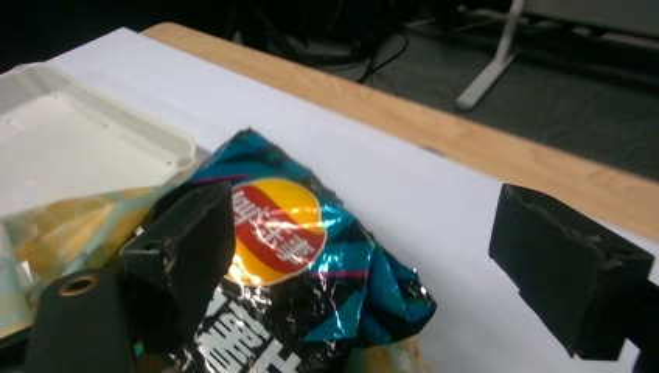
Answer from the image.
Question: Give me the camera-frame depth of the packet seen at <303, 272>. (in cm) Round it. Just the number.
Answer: 15

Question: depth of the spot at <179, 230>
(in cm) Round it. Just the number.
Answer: 7

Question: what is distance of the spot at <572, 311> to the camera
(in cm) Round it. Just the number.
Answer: 7

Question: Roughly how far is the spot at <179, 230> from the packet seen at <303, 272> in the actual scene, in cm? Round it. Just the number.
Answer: 9

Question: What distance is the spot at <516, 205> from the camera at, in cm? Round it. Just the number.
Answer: 9

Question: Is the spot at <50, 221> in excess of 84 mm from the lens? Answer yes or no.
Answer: yes

